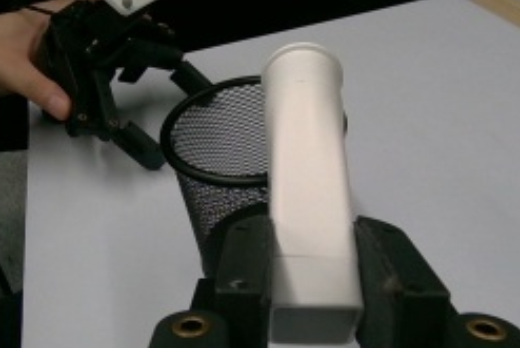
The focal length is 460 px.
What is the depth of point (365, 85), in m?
0.420
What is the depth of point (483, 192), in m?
0.312
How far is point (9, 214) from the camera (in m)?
1.276
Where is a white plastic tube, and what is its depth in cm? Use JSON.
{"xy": [318, 300], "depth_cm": 8.8}
